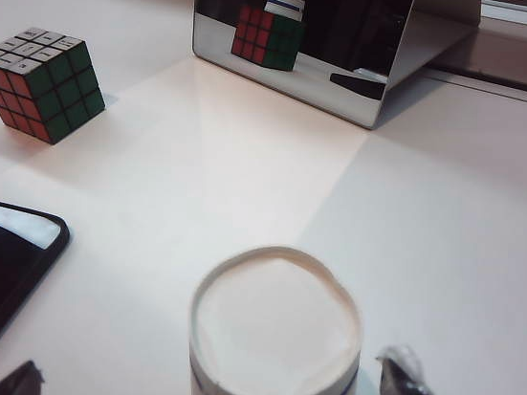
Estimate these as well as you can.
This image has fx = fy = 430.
Distance from the claw tips to the colour cube at (38, 76) is estimated at 271 mm.
From the look of it, the phone at (0, 247) is 248 mm from the camera.
